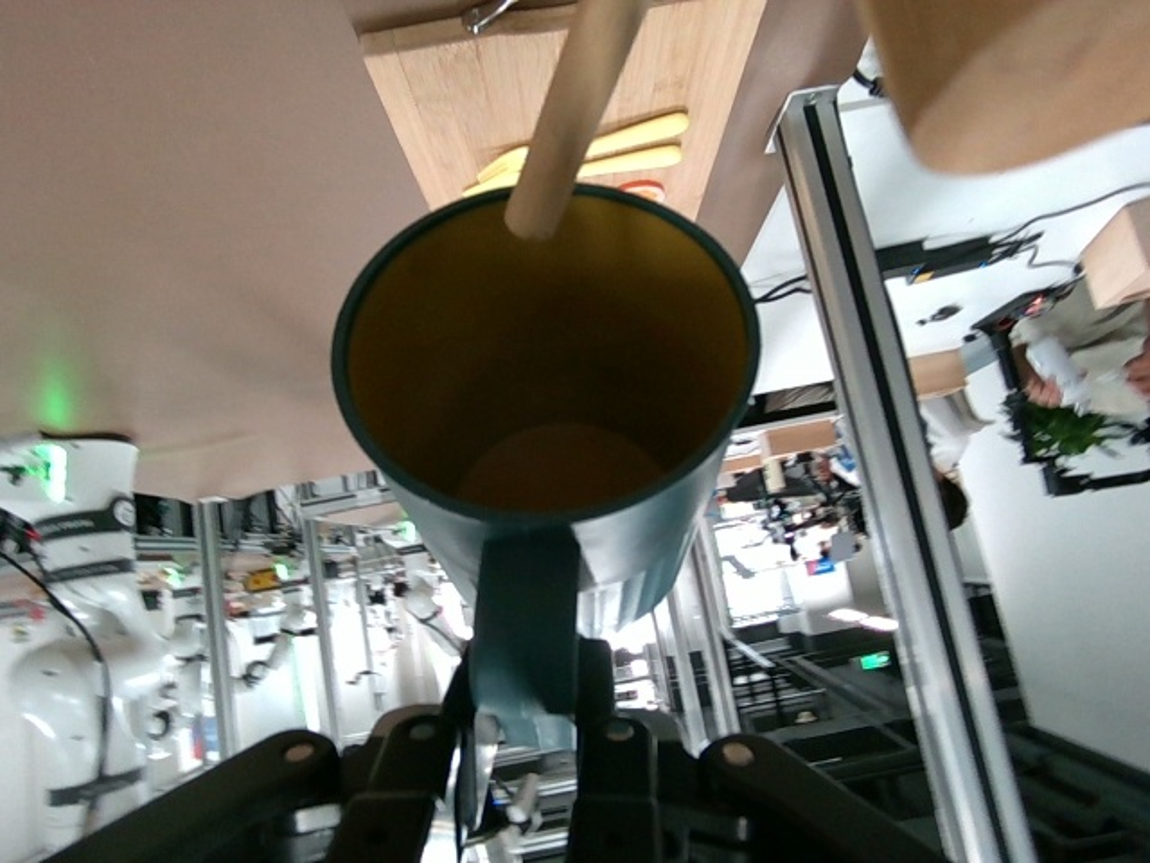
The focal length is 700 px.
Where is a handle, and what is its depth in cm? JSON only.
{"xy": [604, 27], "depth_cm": 11.1}
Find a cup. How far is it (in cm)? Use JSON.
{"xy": [545, 394], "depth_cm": 20.6}
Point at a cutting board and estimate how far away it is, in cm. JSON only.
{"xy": [460, 94], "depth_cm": 44.0}
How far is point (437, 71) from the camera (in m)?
0.414
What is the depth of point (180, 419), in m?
1.036
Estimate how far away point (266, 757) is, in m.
0.109
